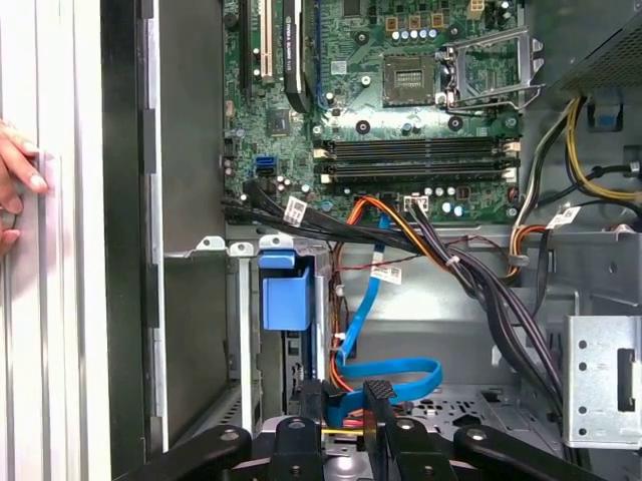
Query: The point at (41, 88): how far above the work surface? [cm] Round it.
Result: Around 0cm.
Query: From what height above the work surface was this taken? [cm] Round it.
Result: Around 36cm.
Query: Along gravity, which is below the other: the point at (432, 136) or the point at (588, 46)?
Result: The point at (432, 136).
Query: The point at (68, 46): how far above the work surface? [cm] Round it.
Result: Around 0cm.
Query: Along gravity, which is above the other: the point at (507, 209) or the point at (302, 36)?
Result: The point at (302, 36).
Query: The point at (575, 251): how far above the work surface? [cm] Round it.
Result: Around 10cm.
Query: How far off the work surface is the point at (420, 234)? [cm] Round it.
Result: Around 7cm.
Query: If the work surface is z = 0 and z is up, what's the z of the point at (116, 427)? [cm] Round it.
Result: Around 18cm.
